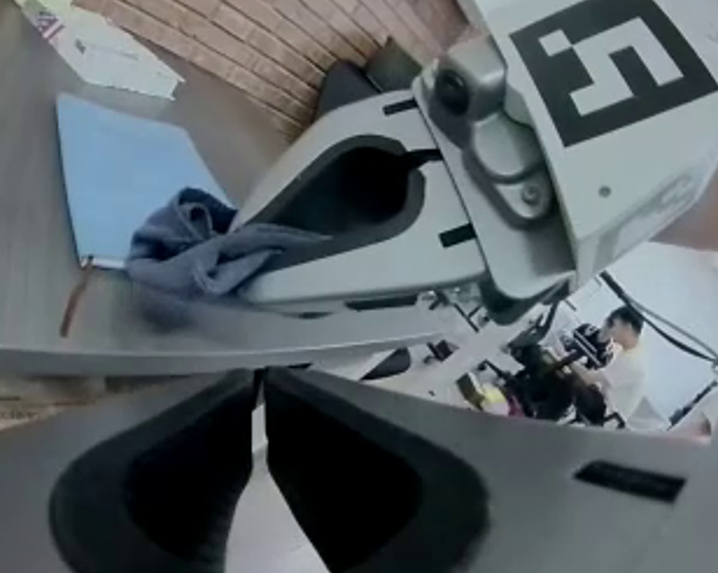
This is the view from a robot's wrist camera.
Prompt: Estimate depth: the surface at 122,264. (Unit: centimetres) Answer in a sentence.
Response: The camera's distance to the surface at 122,264 comes out to 17.3cm.

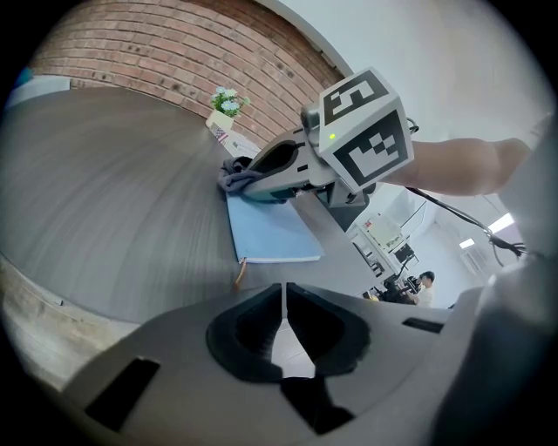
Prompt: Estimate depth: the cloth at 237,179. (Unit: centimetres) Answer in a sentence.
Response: The camera's distance to the cloth at 237,179 comes out to 15.7cm.

